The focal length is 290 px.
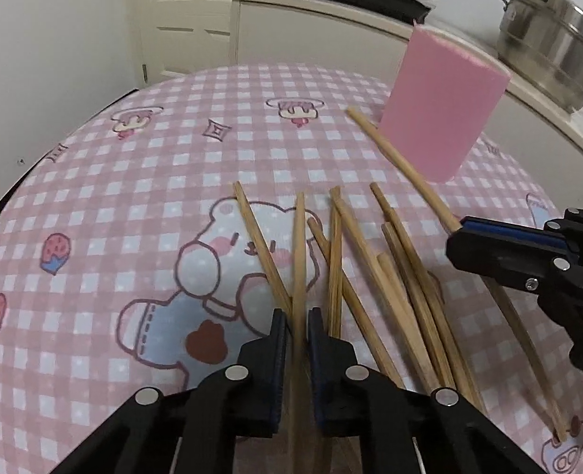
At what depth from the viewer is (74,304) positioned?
0.123 metres

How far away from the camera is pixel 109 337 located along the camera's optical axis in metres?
0.118

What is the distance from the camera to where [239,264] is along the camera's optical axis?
0.151 metres

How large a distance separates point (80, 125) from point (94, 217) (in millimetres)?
1482

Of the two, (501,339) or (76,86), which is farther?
(76,86)

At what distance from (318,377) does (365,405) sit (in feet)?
0.057

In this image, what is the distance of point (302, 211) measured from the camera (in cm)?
17.4

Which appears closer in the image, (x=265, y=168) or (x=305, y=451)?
(x=305, y=451)

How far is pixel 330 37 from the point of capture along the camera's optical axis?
398 mm

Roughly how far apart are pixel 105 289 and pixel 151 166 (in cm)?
9.5

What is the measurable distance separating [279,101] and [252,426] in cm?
25.8

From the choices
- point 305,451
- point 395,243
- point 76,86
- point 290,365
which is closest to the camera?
point 305,451

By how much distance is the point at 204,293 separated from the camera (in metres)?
0.139

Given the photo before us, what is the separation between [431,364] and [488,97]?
0.170m

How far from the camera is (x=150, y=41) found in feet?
3.535

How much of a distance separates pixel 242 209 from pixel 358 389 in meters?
0.125

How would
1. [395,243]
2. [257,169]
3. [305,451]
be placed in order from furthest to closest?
[257,169]
[395,243]
[305,451]

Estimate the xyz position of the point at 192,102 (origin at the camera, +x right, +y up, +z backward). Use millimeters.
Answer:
(-92, 125, -240)

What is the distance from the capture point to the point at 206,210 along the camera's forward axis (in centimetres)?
16.9

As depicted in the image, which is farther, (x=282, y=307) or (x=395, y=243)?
(x=395, y=243)

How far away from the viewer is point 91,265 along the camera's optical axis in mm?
138

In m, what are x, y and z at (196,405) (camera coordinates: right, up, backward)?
(-0.024, -0.042, -0.061)

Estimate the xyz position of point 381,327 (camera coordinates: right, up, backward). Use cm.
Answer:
(4.5, -4.6, -13.9)
